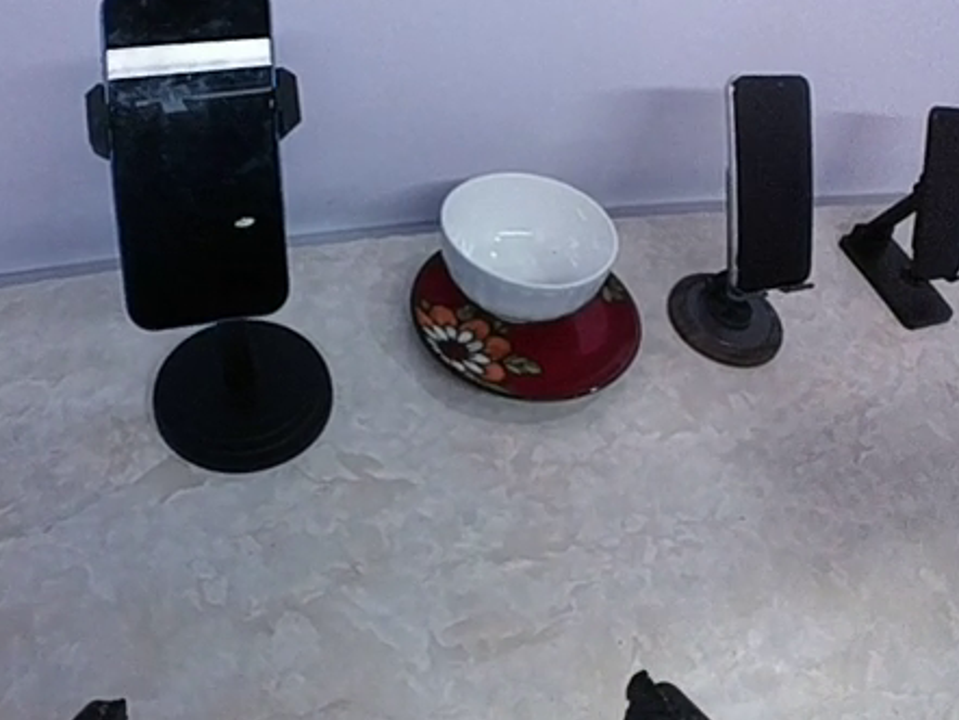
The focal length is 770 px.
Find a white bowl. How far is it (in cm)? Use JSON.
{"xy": [530, 248], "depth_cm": 52.6}
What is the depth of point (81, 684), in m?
0.352
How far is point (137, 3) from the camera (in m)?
0.277
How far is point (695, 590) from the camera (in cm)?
39.3
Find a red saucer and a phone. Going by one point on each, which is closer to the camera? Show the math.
Red saucer: pixel (569, 356), depth ≈ 49.8 cm
Phone: pixel (187, 42), depth ≈ 28.7 cm
Depths: 28.7 < 49.8
Closer: phone
